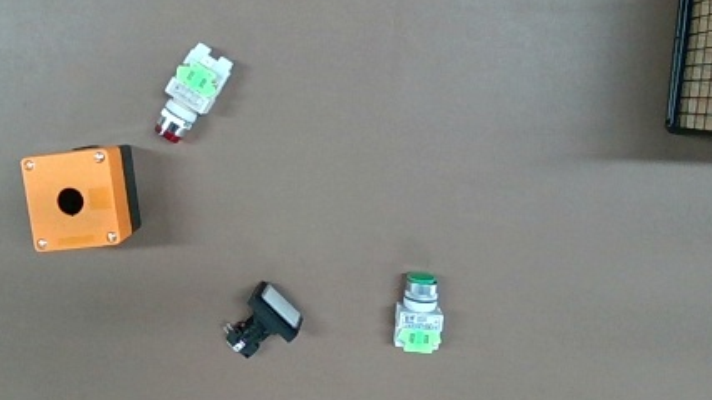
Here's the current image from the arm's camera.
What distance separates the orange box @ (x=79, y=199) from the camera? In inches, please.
Roughly 20.6 inches.

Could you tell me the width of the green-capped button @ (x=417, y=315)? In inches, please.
Roughly 1.5 inches.

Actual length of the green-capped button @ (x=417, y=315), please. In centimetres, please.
Roughly 6.8 centimetres.

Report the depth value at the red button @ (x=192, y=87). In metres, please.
Roughly 0.533 metres.

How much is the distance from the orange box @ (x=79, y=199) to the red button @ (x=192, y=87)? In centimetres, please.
Roughly 12.9 centimetres.

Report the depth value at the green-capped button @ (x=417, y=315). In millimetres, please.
Roughly 547 millimetres.

